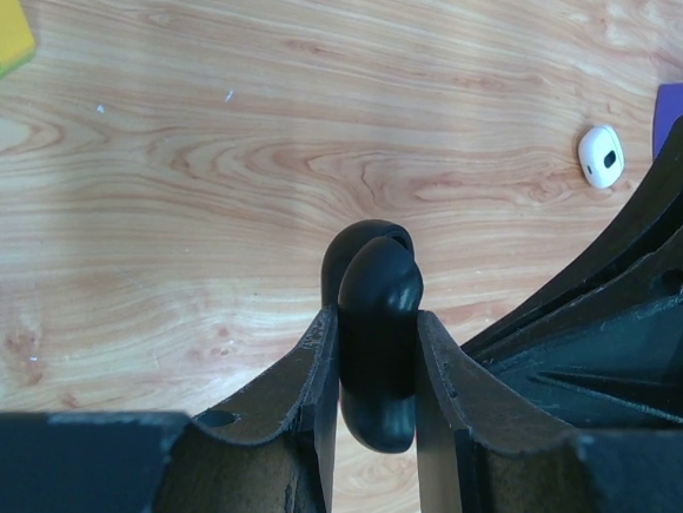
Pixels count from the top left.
Query: Is the black pebble-shaped charging case seen at (x=378, y=328) more than 30 cm from where the picture was taken? (yes/no)
Result: No
Query: What's the depth to point (x=265, y=350)?
Result: 30.2 cm
Query: Depth reading at point (x=179, y=70)?
Result: 26.9 cm
Query: Need depth of point (x=54, y=409) from the camera.
Result: 24.8 cm
Query: What's the camera's distance to point (x=141, y=99)?
Result: 26.0 cm
Query: quick check: point (x=439, y=405) or point (x=283, y=329) closer to cam?
Result: Point (x=439, y=405)
Query: Work out how far point (x=338, y=209) is from the camera's viewpoint.
Result: 32.2 cm
